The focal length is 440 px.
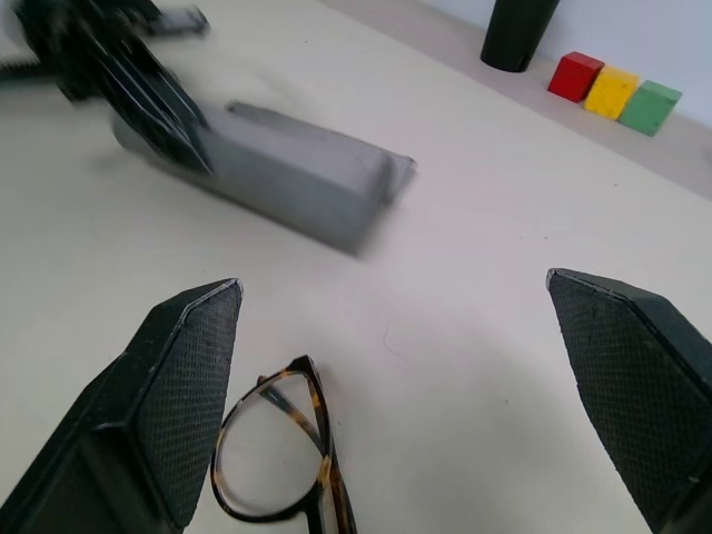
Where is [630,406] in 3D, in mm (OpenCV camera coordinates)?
(46, 23, 72)

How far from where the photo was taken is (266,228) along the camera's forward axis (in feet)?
0.830

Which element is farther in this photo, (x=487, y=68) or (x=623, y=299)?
(x=487, y=68)

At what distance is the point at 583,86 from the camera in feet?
1.611

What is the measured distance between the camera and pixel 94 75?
0.211 meters

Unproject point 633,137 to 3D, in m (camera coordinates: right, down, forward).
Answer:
(0.295, -0.136, 0.459)

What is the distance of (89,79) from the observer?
214 mm

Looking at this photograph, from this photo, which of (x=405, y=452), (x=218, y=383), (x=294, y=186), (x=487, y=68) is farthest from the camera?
(x=487, y=68)

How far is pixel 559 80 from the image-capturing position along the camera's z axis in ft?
1.663

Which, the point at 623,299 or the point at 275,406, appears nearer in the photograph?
the point at 623,299

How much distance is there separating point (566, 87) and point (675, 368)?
1.747 feet

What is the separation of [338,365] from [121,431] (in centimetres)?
14.2

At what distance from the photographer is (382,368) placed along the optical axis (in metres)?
0.195

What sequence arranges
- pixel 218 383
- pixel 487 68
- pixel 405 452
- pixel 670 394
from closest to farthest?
pixel 670 394
pixel 218 383
pixel 405 452
pixel 487 68

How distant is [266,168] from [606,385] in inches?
7.52

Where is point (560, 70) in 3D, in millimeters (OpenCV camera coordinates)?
(239, -225, 503)

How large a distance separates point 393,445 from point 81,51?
22.6 centimetres

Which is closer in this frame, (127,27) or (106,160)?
(127,27)

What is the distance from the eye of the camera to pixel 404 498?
15.6 cm

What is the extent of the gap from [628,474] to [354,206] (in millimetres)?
176

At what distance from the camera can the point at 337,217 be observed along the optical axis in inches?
9.25

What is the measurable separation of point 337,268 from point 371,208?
37 millimetres

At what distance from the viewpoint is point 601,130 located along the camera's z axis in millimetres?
457
